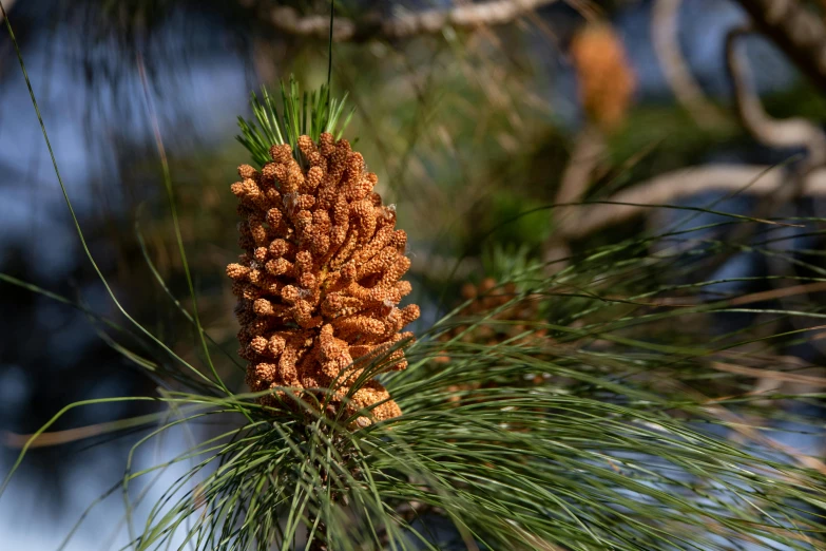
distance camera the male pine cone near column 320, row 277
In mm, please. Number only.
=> 331
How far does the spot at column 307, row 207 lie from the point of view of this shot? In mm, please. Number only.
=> 328
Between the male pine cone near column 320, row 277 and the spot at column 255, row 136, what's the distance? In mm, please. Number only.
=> 53
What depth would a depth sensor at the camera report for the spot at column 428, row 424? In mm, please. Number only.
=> 329
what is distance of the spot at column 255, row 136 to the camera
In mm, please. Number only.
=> 346
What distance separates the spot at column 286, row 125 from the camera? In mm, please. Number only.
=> 345
